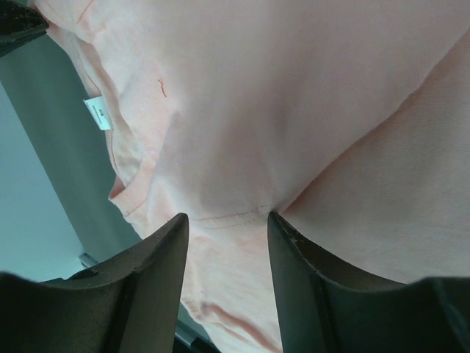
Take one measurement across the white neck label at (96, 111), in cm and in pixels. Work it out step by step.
Actual size ≈ 2.6 cm
Endpoints: (93, 98), (102, 130)
Apparent size = √((102 − 93)² + (130 − 98)²) = 33 px
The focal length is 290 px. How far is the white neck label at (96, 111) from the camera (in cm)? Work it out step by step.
Depth = focal length × actual size / apparent size = 290 × 2.6 / 33 = 22.8 cm
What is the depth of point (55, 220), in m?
0.565
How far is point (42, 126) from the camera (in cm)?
37.0
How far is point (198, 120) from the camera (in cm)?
15.8
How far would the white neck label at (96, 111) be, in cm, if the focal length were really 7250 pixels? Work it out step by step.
Depth = focal length × actual size / apparent size = 7250 × 2.6 / 33 = 571.2 cm
